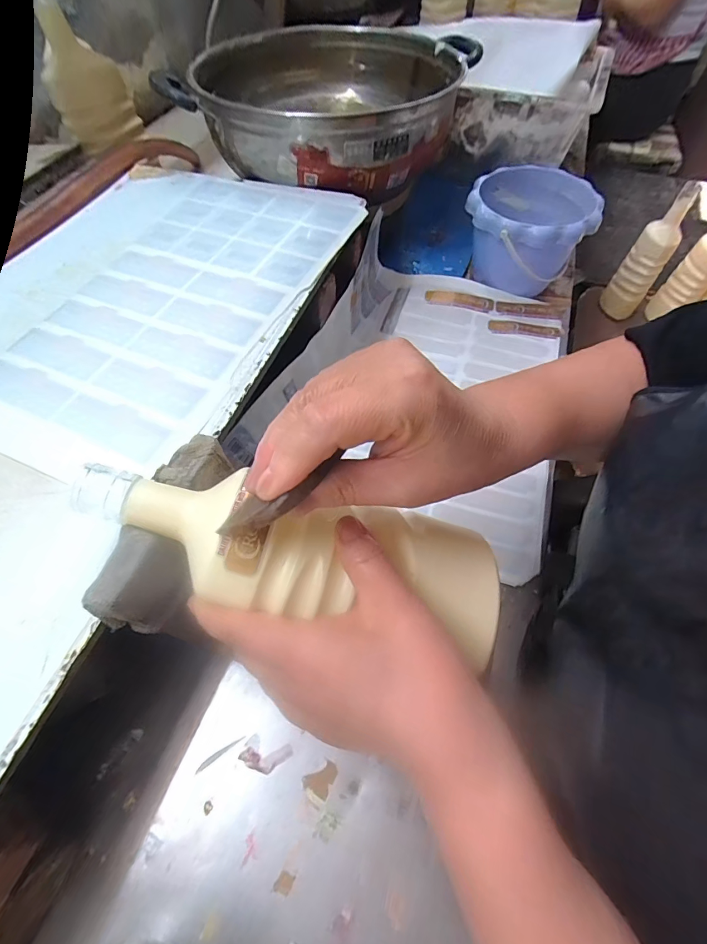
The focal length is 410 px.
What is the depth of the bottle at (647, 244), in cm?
89.7
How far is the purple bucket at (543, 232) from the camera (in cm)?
55.1
